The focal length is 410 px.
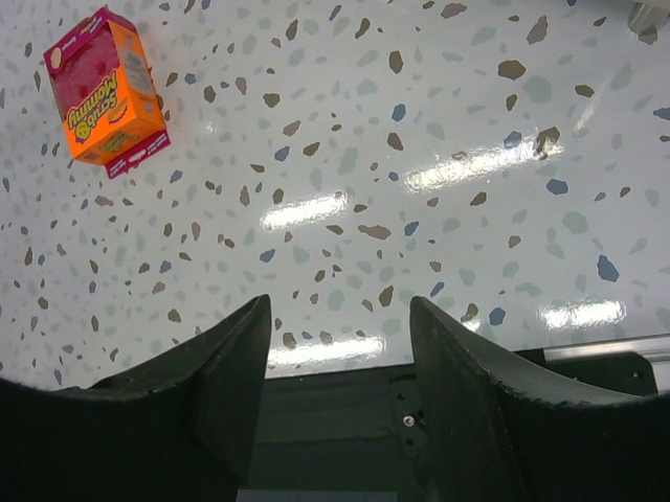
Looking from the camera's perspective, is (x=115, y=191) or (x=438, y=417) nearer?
(x=438, y=417)

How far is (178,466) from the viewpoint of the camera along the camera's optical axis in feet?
0.219

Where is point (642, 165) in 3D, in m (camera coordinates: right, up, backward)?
(0.223, 0.068, -0.303)

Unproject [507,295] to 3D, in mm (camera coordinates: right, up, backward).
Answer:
(136, -32, -340)

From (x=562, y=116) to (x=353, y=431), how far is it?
32.7 cm

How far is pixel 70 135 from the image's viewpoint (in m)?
0.454

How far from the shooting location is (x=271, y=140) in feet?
1.356

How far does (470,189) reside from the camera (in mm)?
348

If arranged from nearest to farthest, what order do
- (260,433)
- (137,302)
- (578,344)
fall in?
(578,344) < (260,433) < (137,302)

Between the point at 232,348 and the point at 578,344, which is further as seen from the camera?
the point at 578,344

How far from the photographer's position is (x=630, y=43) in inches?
11.95

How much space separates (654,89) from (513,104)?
97 millimetres

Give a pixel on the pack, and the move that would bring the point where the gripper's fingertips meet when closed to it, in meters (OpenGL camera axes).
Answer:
(109,89), offset (-0.247, 0.196, -0.283)

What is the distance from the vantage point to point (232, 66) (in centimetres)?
42.7

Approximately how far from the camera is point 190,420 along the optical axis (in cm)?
7.1

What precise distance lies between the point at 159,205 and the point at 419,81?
1.021 ft

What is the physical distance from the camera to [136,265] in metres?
0.483

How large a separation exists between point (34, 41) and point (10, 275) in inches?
12.43
